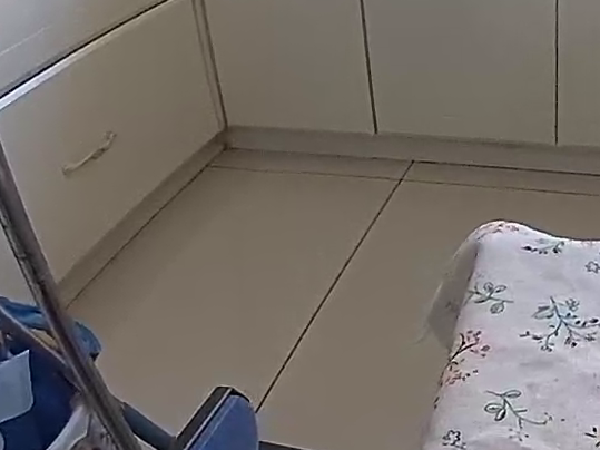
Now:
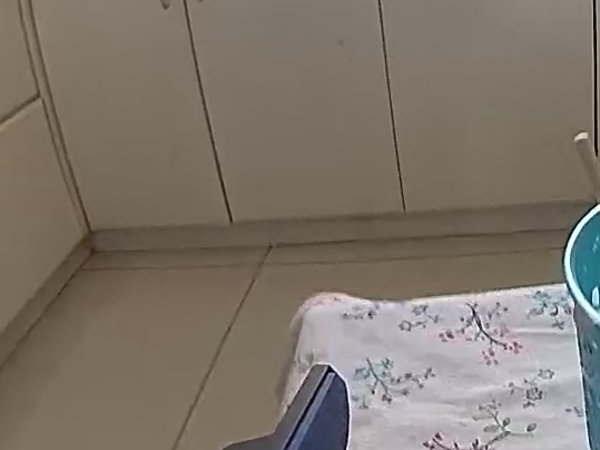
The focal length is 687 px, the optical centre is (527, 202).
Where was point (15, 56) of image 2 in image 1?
out of view
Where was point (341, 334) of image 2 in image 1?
[523, 267]
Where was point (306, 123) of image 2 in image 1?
[466, 43]
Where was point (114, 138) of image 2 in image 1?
[263, 37]
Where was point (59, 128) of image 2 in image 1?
[206, 22]
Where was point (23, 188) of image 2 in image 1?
[163, 78]
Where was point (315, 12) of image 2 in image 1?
out of view
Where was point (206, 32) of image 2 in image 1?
out of view
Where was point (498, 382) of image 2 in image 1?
out of view
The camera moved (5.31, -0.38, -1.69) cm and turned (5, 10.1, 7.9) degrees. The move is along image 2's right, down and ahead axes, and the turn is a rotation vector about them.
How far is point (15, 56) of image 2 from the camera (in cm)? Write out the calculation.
Match in image 1: out of view, so can't triangulate
Estimated depth ≈ 106.4 cm
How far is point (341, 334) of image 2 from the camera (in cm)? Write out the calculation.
Match in image 1: (523, 267)
Lens distortion: too large to triangulate
Estimated depth ≈ 43.5 cm
